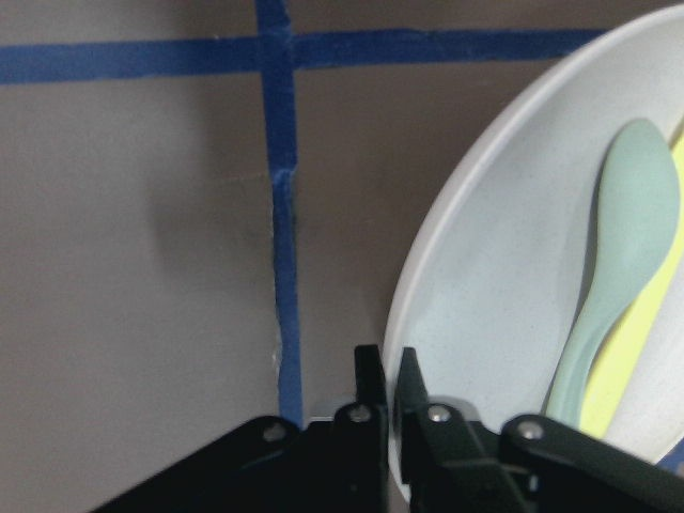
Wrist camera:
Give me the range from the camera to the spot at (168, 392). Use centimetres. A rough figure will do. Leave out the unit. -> 20
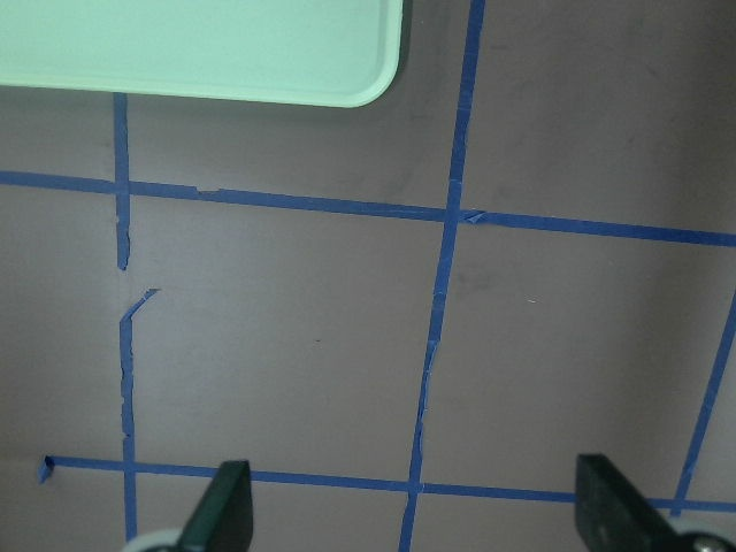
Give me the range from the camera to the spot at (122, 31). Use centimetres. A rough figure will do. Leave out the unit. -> 36
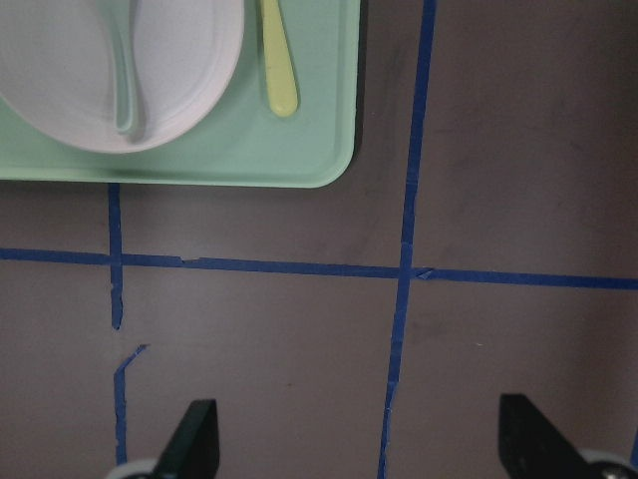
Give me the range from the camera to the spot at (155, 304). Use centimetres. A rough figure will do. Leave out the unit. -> 40
